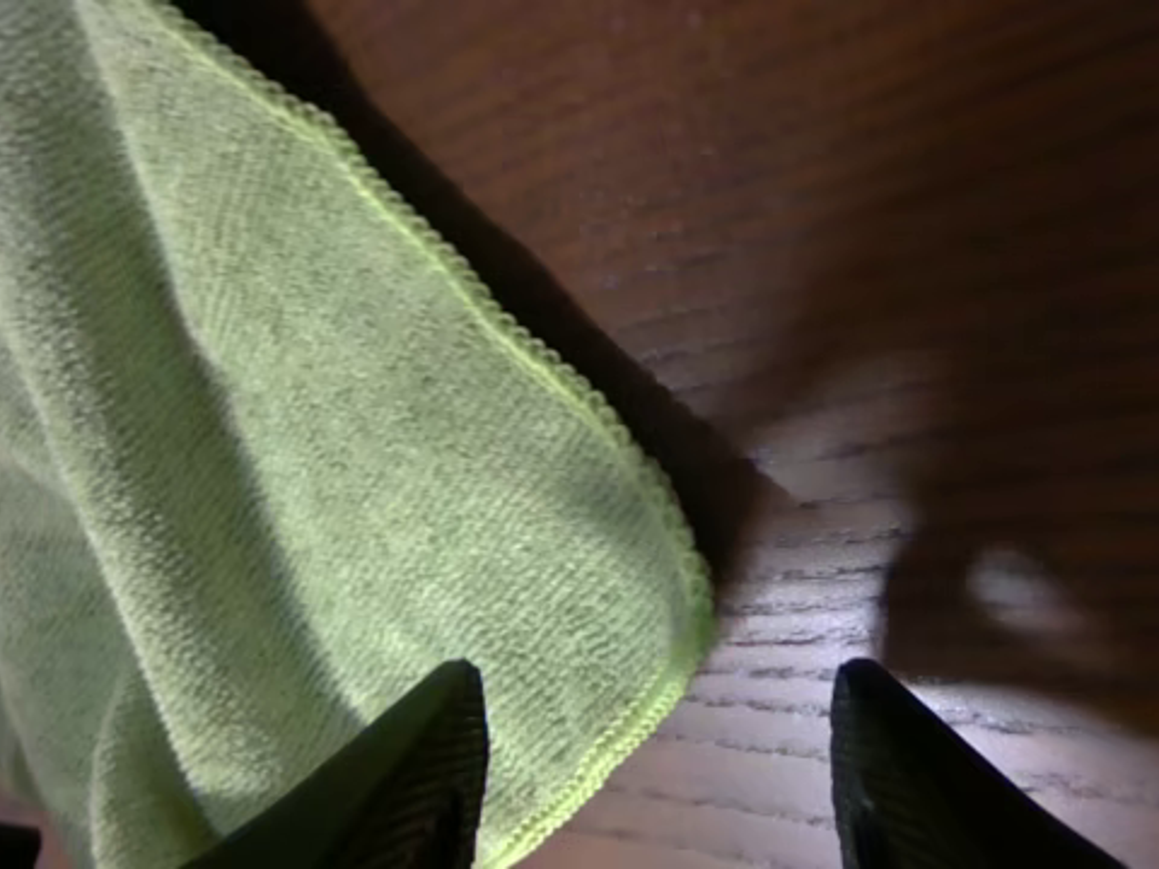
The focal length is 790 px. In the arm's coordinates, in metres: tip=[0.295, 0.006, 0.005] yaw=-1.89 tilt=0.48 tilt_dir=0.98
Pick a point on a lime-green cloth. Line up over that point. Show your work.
Lime-green cloth: pixel (266, 486)
Spot straight below the gripper: (696, 658)
Error right in the picture ≈ -0.087 m
Error up in the picture ≈ 0.009 m
Picture right, in the arm's axes = (cos(yaw), sin(yaw)) = (cos(-1.89), sin(-1.89)) = (-0.314, -0.949)
Picture up, in the arm's axes = (-sin(yaw), cos(yaw)) = (0.949, -0.314)
Move = error right × picture right + error up × picture up = -0.087 × (-0.314, -0.949) + 0.009 × (0.949, -0.314) = (0.036, 0.080) m
New position = tip + move = (0.295, 0.006) + (0.036, 0.080) = (0.331, 0.086) m
Distance to move = √(0.036² + 0.080²) = 0.088 m
Lined up before the move (within 0.02 m)? 0.088 ≥ 0.02, so no
